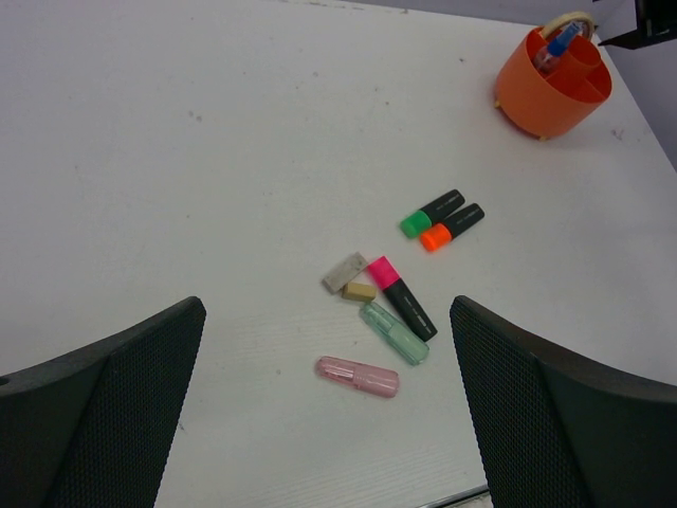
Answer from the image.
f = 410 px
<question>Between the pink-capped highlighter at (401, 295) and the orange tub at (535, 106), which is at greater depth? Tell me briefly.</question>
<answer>The orange tub, I'd say.</answer>
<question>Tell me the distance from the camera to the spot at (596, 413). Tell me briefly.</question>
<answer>Depth: 6.4 cm.</answer>
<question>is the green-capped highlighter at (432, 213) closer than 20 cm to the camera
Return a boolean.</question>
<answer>False</answer>
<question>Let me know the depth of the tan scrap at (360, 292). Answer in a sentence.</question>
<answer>The camera is 43.8 cm from the tan scrap at (360, 292).</answer>
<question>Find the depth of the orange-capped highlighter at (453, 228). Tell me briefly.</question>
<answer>51.2 cm, roughly.</answer>
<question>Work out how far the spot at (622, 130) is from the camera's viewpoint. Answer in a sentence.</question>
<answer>The spot at (622, 130) sits about 72.6 cm away.</answer>
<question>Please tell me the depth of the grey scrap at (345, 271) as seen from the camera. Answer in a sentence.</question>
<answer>I'd estimate 45.3 cm.</answer>
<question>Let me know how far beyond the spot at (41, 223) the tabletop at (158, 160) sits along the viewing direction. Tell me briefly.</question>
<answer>Roughly 6.0 cm.</answer>
